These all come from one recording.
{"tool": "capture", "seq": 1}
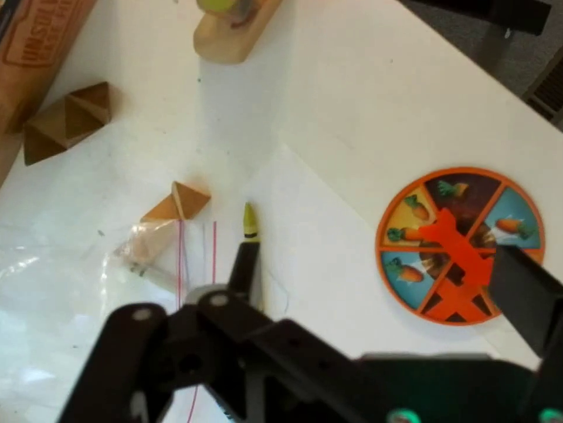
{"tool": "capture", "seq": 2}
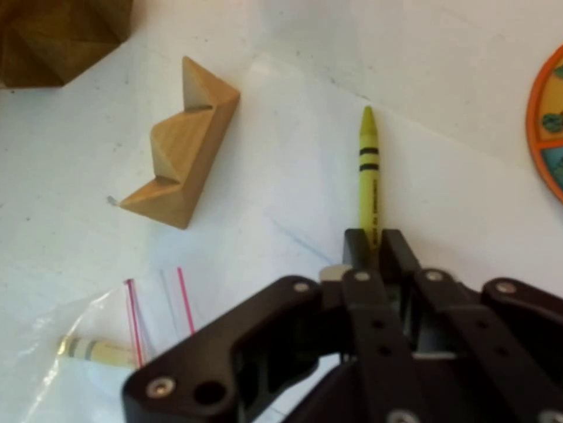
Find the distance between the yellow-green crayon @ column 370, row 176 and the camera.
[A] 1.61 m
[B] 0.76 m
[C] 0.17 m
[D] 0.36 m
C
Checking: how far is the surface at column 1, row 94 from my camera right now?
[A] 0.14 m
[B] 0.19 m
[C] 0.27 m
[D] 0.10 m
B
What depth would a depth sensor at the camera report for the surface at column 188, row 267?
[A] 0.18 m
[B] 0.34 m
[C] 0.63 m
A
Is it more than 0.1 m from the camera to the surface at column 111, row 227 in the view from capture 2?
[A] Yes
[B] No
A
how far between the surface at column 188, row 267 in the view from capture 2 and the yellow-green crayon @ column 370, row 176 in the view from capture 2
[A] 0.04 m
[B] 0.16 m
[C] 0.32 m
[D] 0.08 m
D
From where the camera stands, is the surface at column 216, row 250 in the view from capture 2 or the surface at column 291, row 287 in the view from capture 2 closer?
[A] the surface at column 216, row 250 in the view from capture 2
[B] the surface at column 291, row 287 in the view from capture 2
B
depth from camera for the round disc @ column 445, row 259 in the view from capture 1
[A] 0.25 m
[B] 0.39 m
A
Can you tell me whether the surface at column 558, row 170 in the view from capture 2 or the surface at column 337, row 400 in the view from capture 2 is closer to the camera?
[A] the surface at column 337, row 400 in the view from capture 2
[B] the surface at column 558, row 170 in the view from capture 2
A
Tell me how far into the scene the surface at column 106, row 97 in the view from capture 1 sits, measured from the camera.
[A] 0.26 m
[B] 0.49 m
A
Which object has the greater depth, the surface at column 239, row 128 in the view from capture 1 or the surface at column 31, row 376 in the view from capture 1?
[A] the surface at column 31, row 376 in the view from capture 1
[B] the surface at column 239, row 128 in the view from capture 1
A
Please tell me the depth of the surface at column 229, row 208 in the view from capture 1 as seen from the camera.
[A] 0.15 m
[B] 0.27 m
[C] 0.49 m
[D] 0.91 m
B
